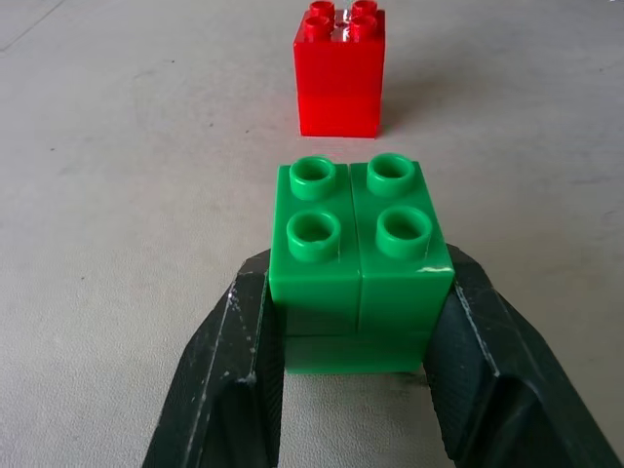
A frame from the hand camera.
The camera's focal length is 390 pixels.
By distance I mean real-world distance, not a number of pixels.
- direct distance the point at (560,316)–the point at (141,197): 5.1 inches
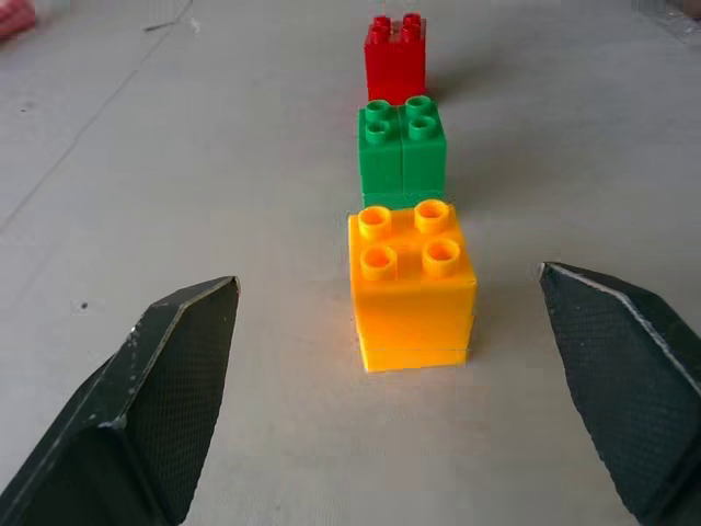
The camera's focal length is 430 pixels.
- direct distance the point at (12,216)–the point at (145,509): 7.9 inches
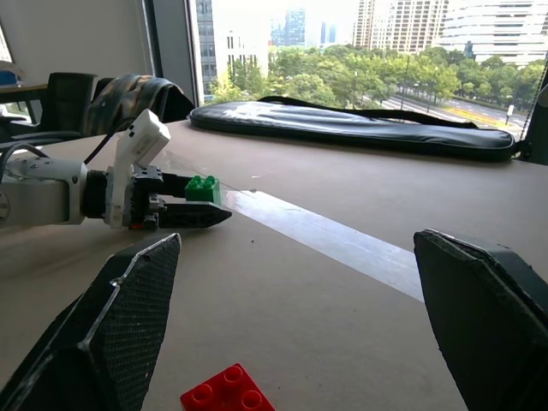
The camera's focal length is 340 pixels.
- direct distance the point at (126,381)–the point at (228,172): 17.4 inches
